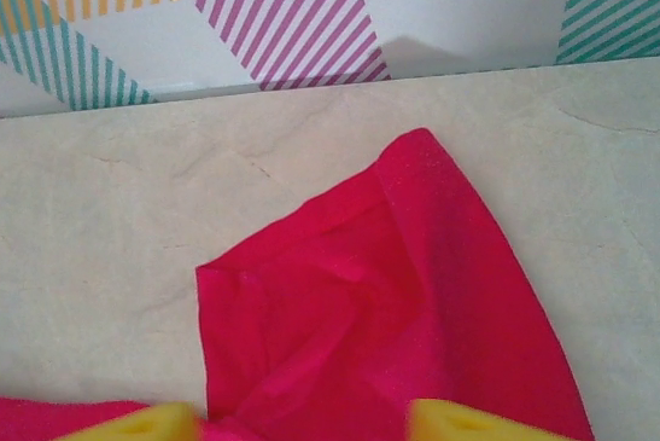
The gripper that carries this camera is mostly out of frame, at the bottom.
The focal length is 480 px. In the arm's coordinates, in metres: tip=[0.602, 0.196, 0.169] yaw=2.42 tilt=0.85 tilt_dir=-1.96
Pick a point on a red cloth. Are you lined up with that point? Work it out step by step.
Red cloth: pixel (387, 296)
Going straight down, the gripper lands at: (411, 415)
Error right in the image ≈ -0.006 m
Error up in the image ≈ 0.056 m
Image right, in the arm's axes = (cos(yaw), sin(yaw)) = (cos(2.42), sin(2.42)) = (-0.751, 0.661)
Image up, in the arm's axes = (-sin(yaw), cos(yaw)) = (-0.661, -0.751)
Move = error right × image right + error up × image up = -0.006 × (-0.751, 0.661) + 0.056 × (-0.661, -0.751) = (-0.033, -0.046) m
Target = tip + move = (0.602, 0.196) + (-0.033, -0.046) = (0.569, 0.150) m
Length of the move = √((-0.033)² + (-0.046)²) = 0.057 m
Lined up (within 0.02 m)? 0.057 ≥ 0.02, so no
